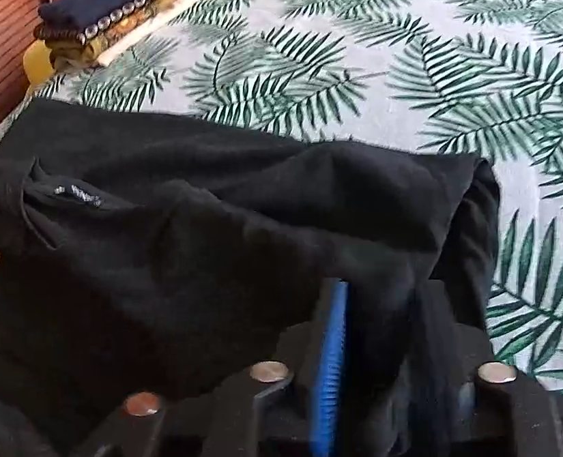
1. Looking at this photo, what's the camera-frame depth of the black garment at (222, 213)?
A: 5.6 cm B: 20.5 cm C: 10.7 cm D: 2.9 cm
B
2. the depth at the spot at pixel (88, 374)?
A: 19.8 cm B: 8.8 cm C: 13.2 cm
A
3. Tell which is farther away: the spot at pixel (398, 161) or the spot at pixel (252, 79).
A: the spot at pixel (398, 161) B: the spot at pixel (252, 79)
B
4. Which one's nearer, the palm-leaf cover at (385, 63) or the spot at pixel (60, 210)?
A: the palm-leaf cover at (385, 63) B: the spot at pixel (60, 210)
B
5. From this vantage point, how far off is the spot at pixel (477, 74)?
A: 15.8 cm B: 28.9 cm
B
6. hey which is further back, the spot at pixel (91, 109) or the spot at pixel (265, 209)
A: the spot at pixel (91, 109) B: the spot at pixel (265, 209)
A
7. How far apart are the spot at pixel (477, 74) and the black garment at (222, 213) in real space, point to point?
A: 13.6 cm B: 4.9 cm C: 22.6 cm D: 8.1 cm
C
